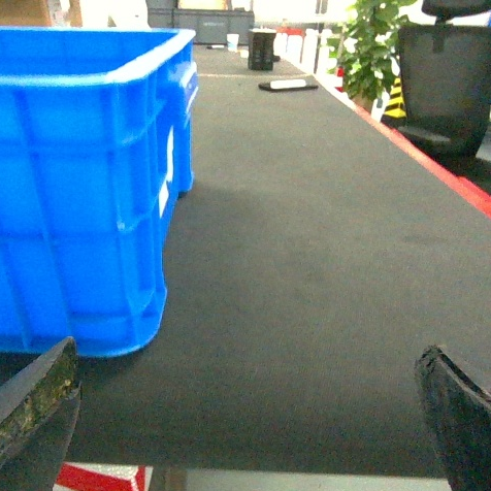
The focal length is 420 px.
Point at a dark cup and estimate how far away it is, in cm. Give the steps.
Location: (262, 50)
Edge pixels: (249, 49), (274, 50)
Size in pixels = √((274 - 249)² + (50 - 49)²) = 25 px
Actual size ≈ 8.8 cm
Depth = focal length · actual size / size in pixels = 420 · 8.8 / 25 = 147.8 cm
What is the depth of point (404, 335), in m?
0.296
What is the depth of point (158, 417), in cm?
24.1
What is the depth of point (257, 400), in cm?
25.0
